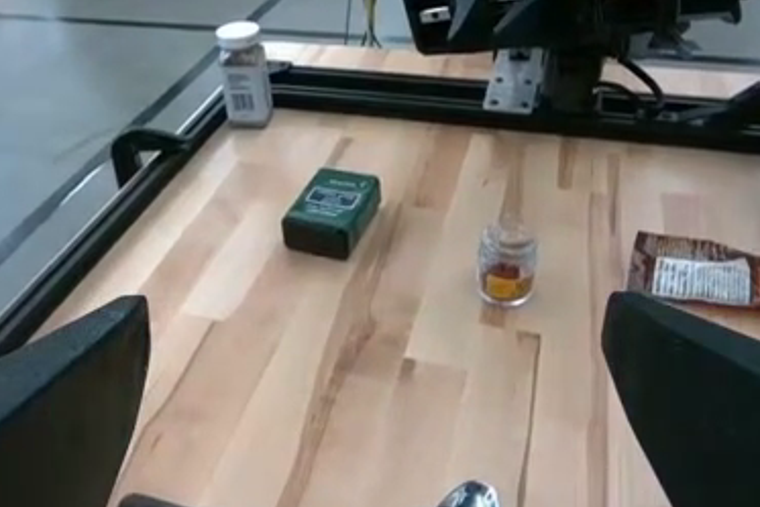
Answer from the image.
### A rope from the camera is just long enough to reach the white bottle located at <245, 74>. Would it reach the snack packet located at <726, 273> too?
yes

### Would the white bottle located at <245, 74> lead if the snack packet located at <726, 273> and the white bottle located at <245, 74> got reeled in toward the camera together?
no

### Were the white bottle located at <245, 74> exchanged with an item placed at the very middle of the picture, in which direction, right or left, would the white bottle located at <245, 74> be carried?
right

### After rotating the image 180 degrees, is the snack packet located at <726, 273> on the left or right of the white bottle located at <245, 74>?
left

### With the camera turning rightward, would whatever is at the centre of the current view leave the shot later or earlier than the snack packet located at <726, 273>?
earlier

